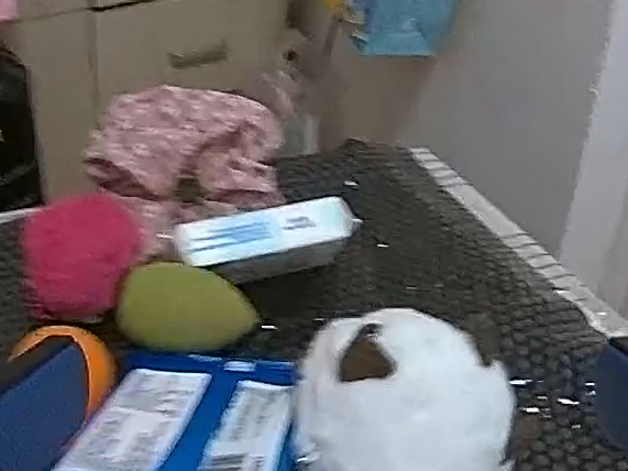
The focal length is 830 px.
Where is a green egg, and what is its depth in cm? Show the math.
Position in the image: (182, 305)
Edge pixels: (120, 296), (255, 328)
Apparent size = √((255 − 120)² + (328 − 296)²) = 139 px
Physical size ≈ 5.9 cm
Distance from the camera = focal length × physical size / apparent size = 830 × 5.9 / 139 = 35.2 cm
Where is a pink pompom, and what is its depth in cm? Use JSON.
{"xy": [83, 255], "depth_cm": 35.8}
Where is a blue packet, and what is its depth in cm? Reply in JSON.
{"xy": [160, 453], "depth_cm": 25.3}
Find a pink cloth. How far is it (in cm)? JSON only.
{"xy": [193, 151], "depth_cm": 39.0}
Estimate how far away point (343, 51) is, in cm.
128.9
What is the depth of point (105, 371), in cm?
30.2
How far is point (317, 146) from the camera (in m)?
1.332
